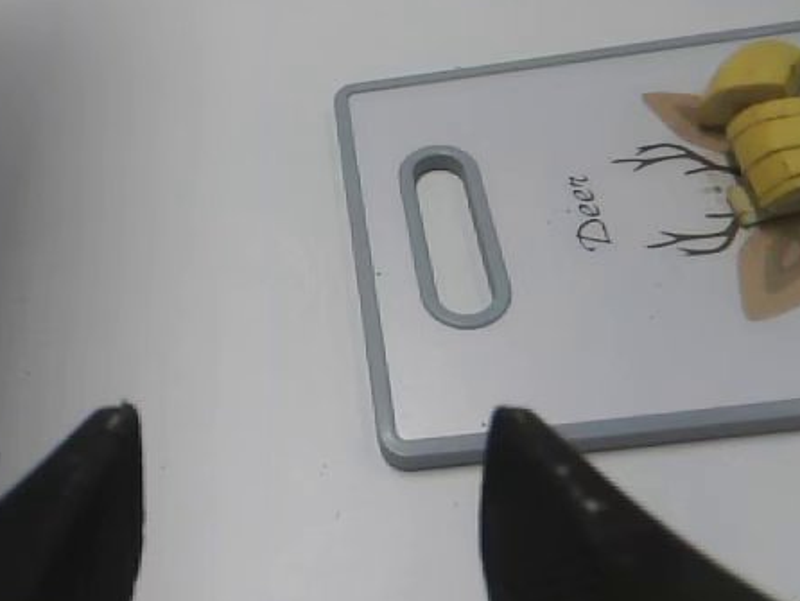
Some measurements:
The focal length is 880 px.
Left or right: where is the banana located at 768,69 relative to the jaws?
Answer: right
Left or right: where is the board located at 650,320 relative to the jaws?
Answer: right
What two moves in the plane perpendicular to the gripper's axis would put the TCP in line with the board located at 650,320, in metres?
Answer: 0.146 metres to the right and 0.090 metres down
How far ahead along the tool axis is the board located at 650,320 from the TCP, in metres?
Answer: 0.237 metres
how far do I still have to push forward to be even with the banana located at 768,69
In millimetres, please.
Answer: 319 millimetres
